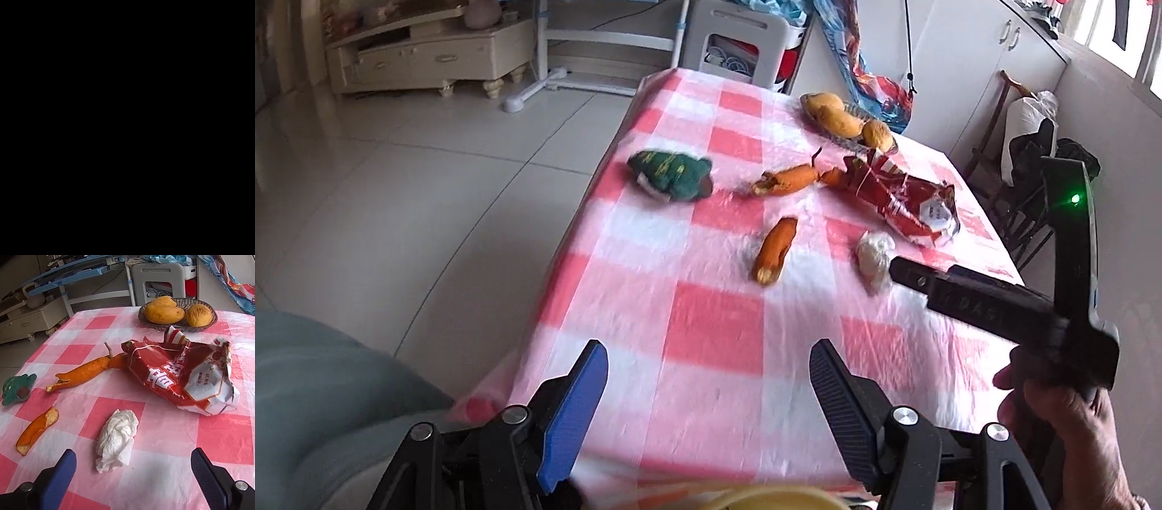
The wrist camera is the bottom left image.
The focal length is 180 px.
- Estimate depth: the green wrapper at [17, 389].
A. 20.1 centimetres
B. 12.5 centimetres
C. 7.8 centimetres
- A.
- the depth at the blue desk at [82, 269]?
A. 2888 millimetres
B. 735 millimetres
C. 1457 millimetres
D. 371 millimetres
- B.
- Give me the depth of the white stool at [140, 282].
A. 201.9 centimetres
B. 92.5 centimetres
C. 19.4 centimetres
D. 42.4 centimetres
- B.
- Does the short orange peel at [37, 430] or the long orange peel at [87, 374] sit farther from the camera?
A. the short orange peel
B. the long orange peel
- B.
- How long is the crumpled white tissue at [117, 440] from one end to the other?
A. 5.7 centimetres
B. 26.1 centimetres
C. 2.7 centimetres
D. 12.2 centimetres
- A.
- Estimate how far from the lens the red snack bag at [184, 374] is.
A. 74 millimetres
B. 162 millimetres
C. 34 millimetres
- B.
